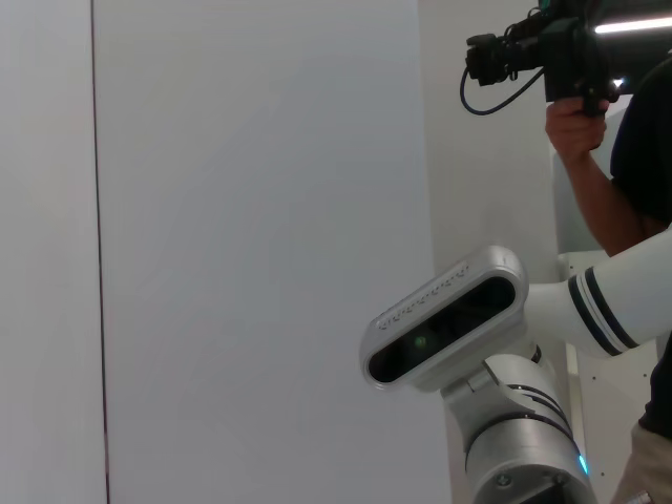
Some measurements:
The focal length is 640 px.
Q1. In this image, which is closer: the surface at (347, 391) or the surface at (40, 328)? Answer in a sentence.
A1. Looking at the surface at (347, 391) and the surface at (40, 328), what sits nearer the lens is the surface at (40, 328).

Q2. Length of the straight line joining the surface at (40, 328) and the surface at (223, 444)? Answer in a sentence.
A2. The segment joining the surface at (40, 328) and the surface at (223, 444) has a length of 241 mm.

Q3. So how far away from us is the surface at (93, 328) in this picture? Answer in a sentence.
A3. Looking through the camera, the surface at (93, 328) is about 738 mm away.

